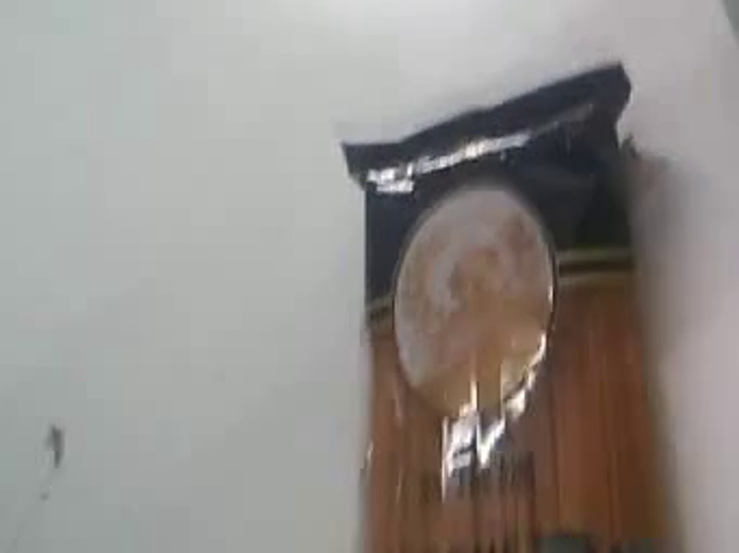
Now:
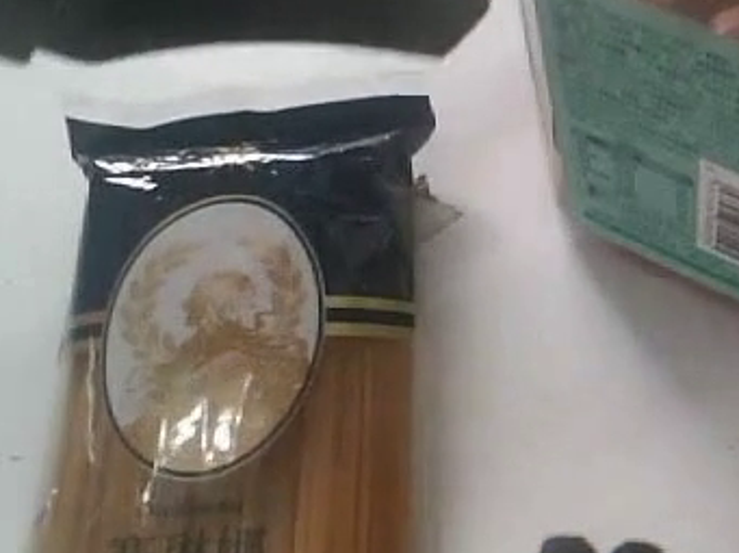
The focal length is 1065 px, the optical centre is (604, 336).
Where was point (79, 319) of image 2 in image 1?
[371, 307]
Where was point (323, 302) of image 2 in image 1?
[555, 259]
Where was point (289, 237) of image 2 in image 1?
[521, 210]
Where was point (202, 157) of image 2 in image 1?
[446, 155]
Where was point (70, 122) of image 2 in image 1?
[344, 147]
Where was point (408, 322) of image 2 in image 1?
[627, 263]
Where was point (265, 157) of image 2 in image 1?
[494, 145]
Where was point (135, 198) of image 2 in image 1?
[400, 201]
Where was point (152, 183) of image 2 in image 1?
[411, 186]
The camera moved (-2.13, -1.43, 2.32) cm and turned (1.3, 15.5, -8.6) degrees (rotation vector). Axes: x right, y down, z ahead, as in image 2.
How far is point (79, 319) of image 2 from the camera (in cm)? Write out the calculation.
In image 1: (371, 307)
Lens distortion: small
Corrected for the turn = (371, 307) rotated by (-1.3, -15.5, 8.6) degrees = (49, 268)
Disparity in y = 268 - 319 = -51 px
Pixels from centre = 268 - 336 = -68 px
Depth = (focal length * move down - pixels from centre * move ahead) / disparity = (1065 * (-1.43) - (-68) * 2.32) / (-51) = (-1522.95 - (-157.76)) / (-51) = -1365.19 / (-51) = 26.8 cm
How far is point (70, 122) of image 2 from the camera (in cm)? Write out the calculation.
In image 1: (344, 147)
Lens distortion: small
Corrected for the turn = (344, 147) rotated by (-1.3, -15.5, 8.6) degrees = (46, 89)
Disparity in y = 89 - 122 = -33 px
Pixels from centre = 89 - 336 = -247 px
Depth = (focal length * move down - pixels from centre * move ahead) / disparity = (1065 * (-1.43) - (-247) * 2.32) / (-33) = (-1522.95 - (-573.04)) / (-33) = -949.91 / (-33) = 28.8 cm
